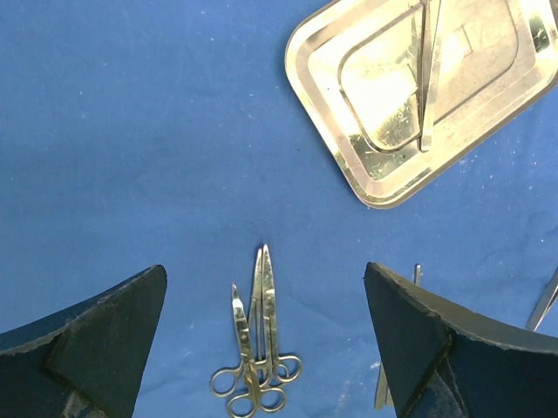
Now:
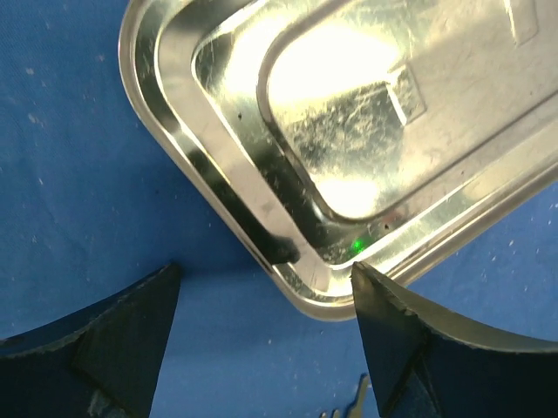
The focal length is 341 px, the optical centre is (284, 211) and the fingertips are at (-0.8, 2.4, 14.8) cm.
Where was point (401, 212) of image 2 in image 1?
[413, 146]
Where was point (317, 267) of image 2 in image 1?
[366, 178]
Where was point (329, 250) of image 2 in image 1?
[372, 169]
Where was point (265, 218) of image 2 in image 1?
[339, 144]
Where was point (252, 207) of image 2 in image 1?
[333, 137]
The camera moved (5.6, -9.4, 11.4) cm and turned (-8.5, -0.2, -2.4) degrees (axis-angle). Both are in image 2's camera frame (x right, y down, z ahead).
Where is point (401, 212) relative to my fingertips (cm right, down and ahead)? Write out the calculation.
Same point in image 1: (413, 146)
Lens distortion: small
Without the rotation = (413, 146) rotated by (8.5, 0.2, 2.4) degrees = (423, 97)
Shift in y = 97 - 212 = -115 px
Pixels from centre = 97 - 211 = -114 px
Depth = (focal length * move down - pixels from centre * move ahead) / shift = (341 * (-9.4) - (-114) * 11.4) / (-115) = (-3205.4 - (-1299.6)) / (-115) = -1905.8 / (-115) = 16.6 cm
Right of the camera = (x - centre x) * depth / focal length = (401 - 284) * 16.6 / 341 = 5.7 cm
Down from the camera = (y - centre y) * depth / focal length = (212 - 211) * 16.6 / 341 = 0.0 cm
From the fingertips = (right, down, depth) - fingertips = (5.7, 0.0, 16.6) - (-0.8, 2.4, 14.8) = (6.5, -2.4, 1.8) cm
If I closed now, would that point be between the fingertips? no
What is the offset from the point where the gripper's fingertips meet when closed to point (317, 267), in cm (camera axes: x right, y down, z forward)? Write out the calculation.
Same point in image 1: (366, 178)
Lens distortion: small
Without the rotation = (366, 178) rotated by (8.5, 0.2, 2.4) degrees = (372, 129)
Shift in y = 129 - 267 = -138 px
Pixels from centre = 129 - 211 = -82 px
Depth = (focal length * move down - pixels from centre * move ahead) / shift = (341 * (-9.4) - (-82) * 11.4) / (-138) = (-3205.4 - (-934.8)) / (-138) = -2270.6 / (-138) = 16.5 cm
Right of the camera = (x - centre x) * depth / focal length = (317 - 284) * 16.5 / 341 = 1.6 cm
Down from the camera = (y - centre y) * depth / focal length = (267 - 211) * 16.5 / 341 = 2.7 cm
From the fingertips = (right, down, depth) - fingertips = (1.6, 2.7, 16.5) - (-0.8, 2.4, 14.8) = (2.4, 0.3, 1.7) cm
If I closed now, would that point be between the fingertips? maybe
